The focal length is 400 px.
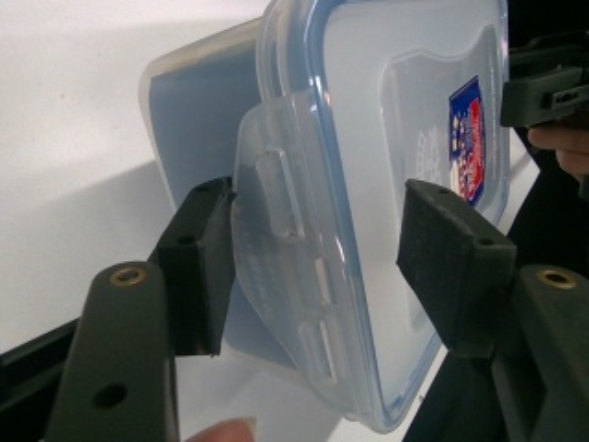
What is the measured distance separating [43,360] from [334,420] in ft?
0.465

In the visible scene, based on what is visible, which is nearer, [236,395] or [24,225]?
[24,225]

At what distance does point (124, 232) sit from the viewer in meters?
0.147

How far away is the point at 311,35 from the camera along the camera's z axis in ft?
0.274

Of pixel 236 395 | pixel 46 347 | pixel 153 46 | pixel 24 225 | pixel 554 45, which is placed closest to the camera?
pixel 46 347

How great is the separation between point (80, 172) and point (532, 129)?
279 mm

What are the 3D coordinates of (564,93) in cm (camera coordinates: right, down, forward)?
(14.1, -6.7, 20.9)

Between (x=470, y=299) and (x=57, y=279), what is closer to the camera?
(x=470, y=299)

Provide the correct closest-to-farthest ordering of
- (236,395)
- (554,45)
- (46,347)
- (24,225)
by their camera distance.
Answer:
1. (46,347)
2. (24,225)
3. (236,395)
4. (554,45)

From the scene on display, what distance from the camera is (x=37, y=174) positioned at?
0.445 feet

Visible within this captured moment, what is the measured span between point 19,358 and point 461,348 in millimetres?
82

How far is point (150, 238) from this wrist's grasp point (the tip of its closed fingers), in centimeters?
7.5

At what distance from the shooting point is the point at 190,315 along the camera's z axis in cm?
7.9

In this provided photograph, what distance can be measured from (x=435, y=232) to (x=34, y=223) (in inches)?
4.84

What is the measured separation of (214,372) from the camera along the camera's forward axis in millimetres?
149

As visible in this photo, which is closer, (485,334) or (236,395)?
(485,334)

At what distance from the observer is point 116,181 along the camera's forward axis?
0.153m

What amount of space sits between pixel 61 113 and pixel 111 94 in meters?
0.023

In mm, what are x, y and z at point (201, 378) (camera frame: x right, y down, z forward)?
(-34, 57, 145)

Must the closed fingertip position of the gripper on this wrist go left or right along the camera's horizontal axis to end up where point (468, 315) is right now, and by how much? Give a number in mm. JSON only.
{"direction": "right", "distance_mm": 31}

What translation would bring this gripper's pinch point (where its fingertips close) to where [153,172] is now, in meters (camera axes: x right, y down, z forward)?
(-0.062, -0.016, 0.057)

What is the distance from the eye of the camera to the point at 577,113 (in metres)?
0.253

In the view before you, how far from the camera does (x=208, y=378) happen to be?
147 mm

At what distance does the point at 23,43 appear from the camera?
0.489 ft

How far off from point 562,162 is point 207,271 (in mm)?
287

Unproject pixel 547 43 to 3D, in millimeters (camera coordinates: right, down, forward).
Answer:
(169, -119, 266)

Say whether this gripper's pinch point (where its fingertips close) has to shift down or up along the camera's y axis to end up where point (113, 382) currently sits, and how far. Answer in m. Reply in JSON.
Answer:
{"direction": "down", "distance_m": 0.025}
